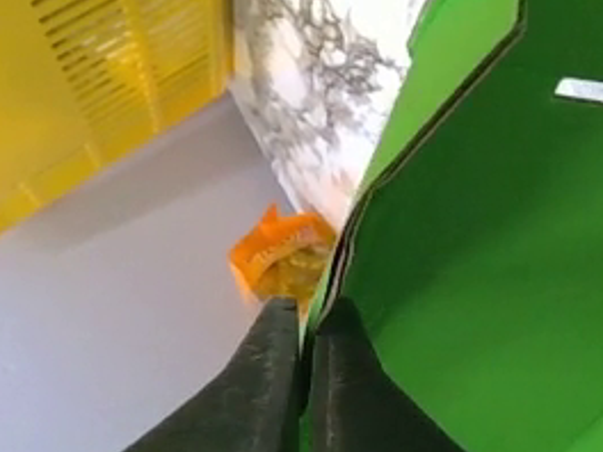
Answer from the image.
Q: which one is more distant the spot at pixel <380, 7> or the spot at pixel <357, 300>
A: spot at pixel <380, 7>
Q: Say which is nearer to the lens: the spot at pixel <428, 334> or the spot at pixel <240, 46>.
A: spot at pixel <428, 334>
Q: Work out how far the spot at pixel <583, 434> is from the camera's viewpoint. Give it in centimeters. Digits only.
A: 19.6
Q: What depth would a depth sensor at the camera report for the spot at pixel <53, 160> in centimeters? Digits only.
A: 59.9
